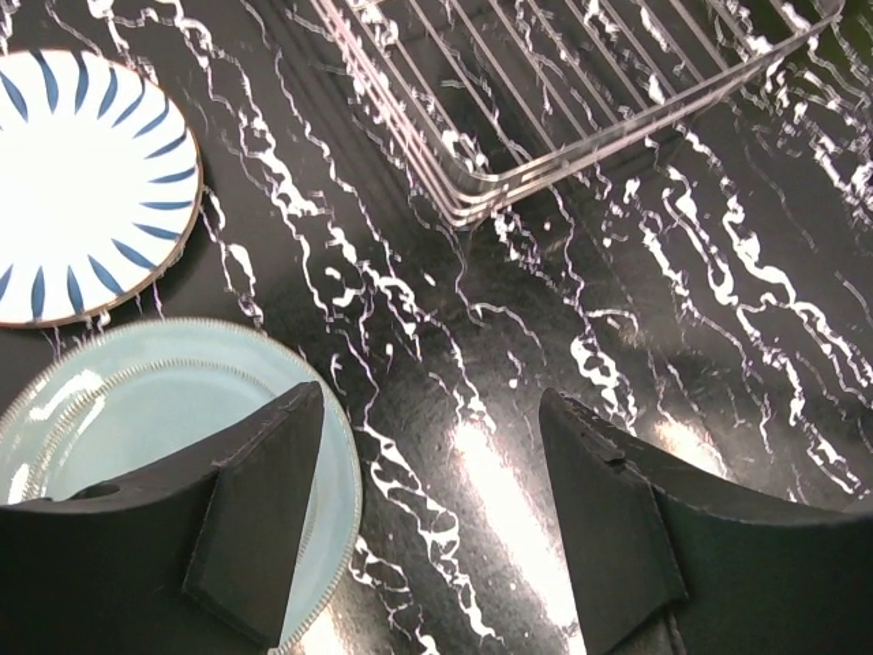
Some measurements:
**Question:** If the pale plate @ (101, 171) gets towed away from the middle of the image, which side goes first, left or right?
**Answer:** Left.

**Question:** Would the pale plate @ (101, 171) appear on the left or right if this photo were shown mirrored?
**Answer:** Right.

